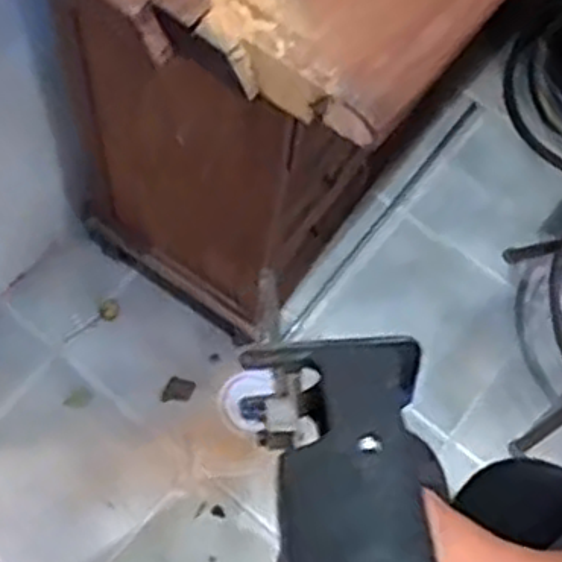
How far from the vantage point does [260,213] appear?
1.20 metres

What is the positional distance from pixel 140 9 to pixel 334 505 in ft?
1.41

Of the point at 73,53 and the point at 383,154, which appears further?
the point at 383,154

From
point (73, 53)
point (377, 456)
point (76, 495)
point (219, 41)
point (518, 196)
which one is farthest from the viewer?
point (518, 196)

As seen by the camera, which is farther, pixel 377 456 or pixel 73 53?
pixel 73 53

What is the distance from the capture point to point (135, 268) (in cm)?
160.9

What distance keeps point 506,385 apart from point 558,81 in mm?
640

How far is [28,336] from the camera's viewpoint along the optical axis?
1595mm

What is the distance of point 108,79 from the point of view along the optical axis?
1.06 metres

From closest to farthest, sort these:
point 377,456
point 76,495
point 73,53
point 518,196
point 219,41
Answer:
point 377,456 → point 219,41 → point 73,53 → point 76,495 → point 518,196

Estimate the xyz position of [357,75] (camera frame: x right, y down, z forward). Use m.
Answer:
(0.052, -0.140, 0.626)

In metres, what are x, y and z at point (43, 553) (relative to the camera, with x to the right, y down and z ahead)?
(-0.376, 0.429, 1.480)

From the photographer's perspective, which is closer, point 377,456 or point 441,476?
point 377,456

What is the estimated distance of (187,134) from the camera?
3.617 feet

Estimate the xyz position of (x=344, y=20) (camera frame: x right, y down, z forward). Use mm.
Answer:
(46, -192, 672)

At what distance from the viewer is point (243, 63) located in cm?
65.4

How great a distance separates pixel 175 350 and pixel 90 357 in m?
0.15

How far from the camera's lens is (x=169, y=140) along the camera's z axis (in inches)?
44.76

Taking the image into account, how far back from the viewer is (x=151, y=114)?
3.568 feet

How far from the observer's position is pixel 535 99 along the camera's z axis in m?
1.86

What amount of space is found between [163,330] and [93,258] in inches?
6.94

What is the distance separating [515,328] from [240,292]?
54.3 centimetres

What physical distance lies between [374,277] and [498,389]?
0.949 ft
